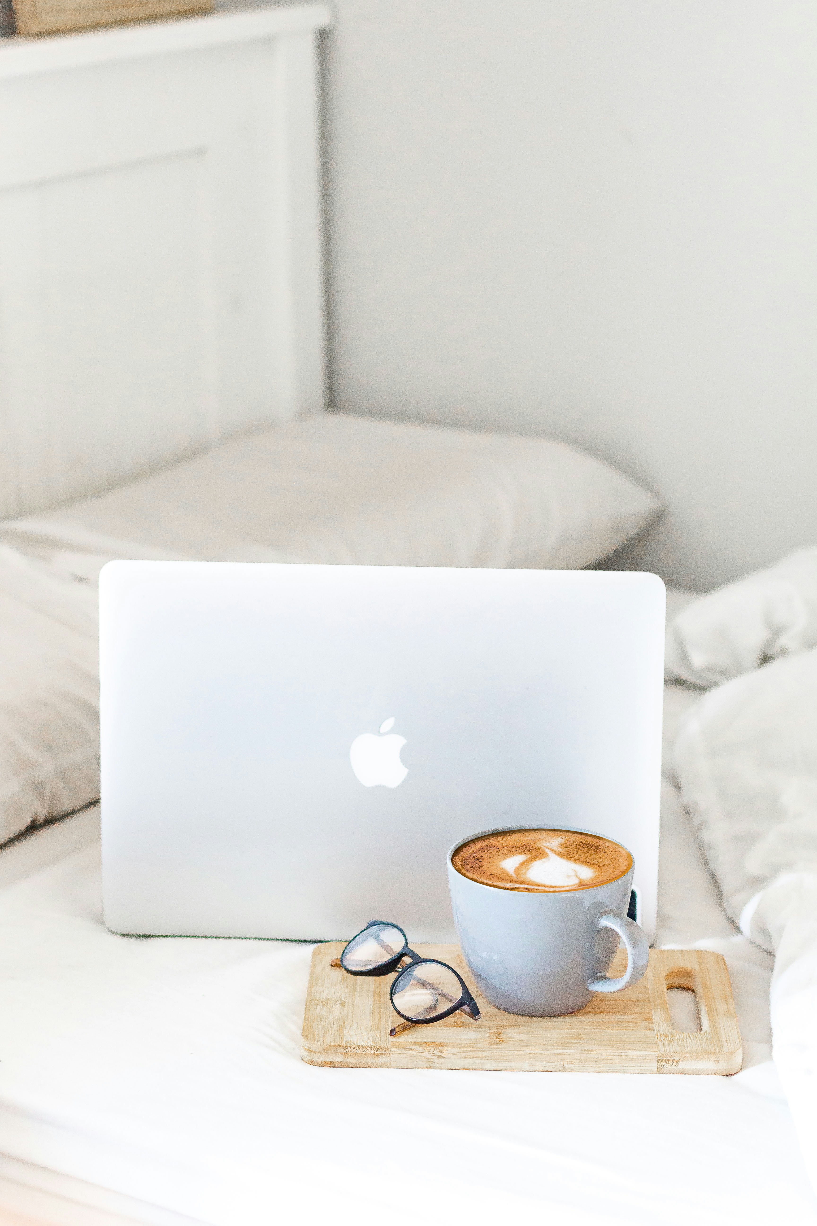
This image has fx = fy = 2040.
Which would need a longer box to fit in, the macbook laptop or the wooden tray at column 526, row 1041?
the macbook laptop
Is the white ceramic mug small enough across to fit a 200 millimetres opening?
yes
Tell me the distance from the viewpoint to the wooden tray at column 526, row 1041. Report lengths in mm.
about 1172 millimetres
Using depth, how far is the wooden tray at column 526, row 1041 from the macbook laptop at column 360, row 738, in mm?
about 214 millimetres
